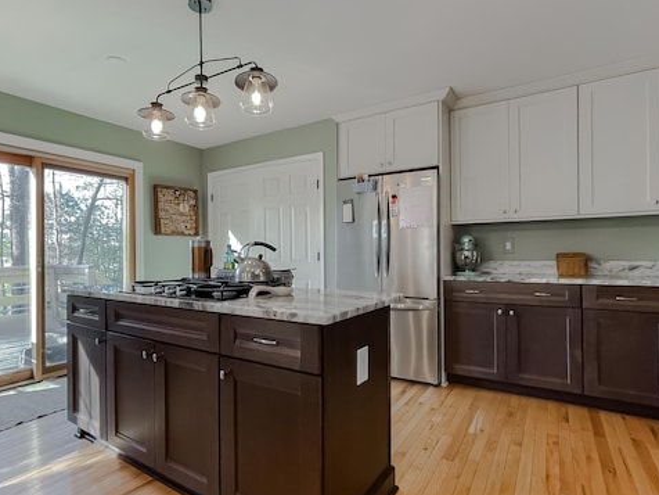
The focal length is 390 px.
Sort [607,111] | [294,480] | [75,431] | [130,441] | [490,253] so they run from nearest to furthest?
[294,480]
[130,441]
[75,431]
[607,111]
[490,253]

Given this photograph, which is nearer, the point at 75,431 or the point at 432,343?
the point at 75,431

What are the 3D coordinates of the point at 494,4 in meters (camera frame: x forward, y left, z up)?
(2.30, -0.88, 1.29)

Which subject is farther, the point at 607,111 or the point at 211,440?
the point at 607,111

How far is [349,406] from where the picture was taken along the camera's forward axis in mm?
1429

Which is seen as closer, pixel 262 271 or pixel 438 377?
pixel 262 271

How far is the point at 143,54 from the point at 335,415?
2593 millimetres

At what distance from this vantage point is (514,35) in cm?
262

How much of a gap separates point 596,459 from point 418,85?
9.01ft

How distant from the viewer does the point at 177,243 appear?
14.8 feet

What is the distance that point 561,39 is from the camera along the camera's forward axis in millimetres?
2694

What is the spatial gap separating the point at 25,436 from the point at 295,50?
297cm

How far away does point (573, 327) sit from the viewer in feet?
9.52

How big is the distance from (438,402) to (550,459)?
35.3 inches

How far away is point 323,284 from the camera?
4.06 metres

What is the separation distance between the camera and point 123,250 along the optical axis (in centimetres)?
399

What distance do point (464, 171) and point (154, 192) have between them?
125 inches

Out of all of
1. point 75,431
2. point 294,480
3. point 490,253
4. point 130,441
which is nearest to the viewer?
point 294,480

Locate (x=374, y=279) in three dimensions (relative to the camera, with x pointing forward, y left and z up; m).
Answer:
(3.58, -0.39, -0.30)

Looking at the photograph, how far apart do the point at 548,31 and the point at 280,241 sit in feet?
9.28

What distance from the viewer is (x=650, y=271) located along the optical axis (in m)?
3.15

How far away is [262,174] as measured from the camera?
14.5 feet

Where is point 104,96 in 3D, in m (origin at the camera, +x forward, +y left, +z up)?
(3.22, 1.88, 1.25)
